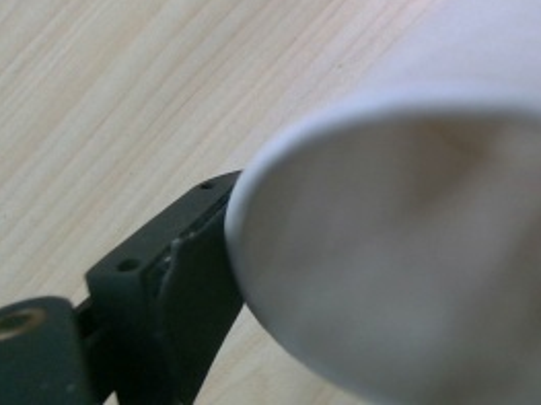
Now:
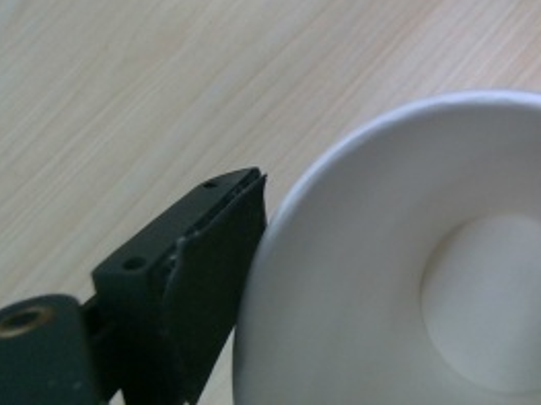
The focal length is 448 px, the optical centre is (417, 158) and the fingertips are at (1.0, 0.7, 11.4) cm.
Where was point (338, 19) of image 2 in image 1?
out of view
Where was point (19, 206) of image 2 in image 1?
out of view
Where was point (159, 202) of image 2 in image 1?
[127, 124]
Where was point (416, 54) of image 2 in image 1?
out of view
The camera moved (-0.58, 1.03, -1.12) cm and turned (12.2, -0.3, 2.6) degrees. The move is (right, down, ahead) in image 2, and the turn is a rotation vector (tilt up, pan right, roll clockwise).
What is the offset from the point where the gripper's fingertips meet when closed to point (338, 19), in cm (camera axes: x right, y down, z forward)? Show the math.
In image 1: out of view, so can't triangulate
Estimated depth ~ 20.0 cm
Right of the camera = (x - centre x) * depth / focal length = (338 - 417) * 20.0 / 448 = -3.5 cm
Down from the camera = (y - centre y) * depth / focal length = (19 - 158) * 20.0 / 448 = -6.2 cm
From the fingertips = (right, down, depth) - fingertips = (-3.5, -6.2, 20.0) - (1.0, 0.7, 11.4) = (-4.5, -6.9, 8.6) cm
Between the fingers? no
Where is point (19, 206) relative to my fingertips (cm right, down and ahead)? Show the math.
In image 1: out of view, so can't triangulate
Estimated depth ~ 18.8 cm
Right of the camera ~ -16.9 cm
Down from the camera ~ 2.0 cm
From the fingertips = (right, down, depth) - fingertips = (-16.9, 2.0, 18.8) - (1.0, 0.7, 11.4) = (-17.9, 1.3, 7.4) cm
Between the fingers? no
